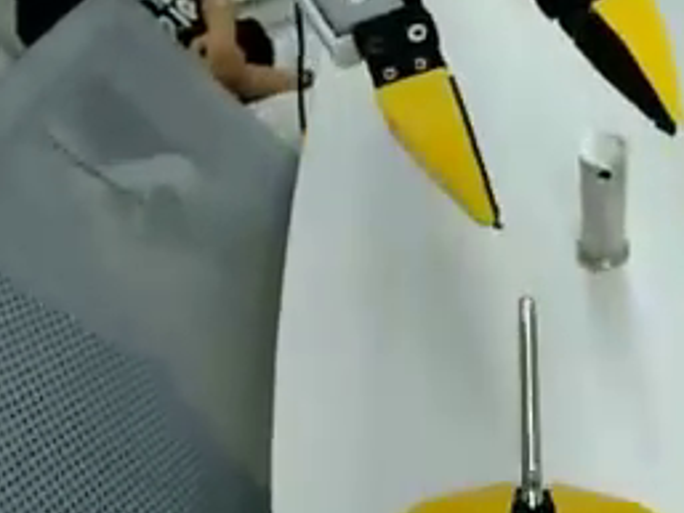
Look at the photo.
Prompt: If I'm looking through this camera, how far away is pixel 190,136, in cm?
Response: Roughly 31 centimetres.

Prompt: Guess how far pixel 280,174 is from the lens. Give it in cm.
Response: Roughly 35 centimetres.

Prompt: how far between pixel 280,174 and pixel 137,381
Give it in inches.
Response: Roughly 6 inches.

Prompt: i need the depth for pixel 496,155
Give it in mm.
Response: Roughly 304 millimetres.

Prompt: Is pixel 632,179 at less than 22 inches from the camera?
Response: Yes.

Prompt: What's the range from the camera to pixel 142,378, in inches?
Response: Roughly 10 inches.

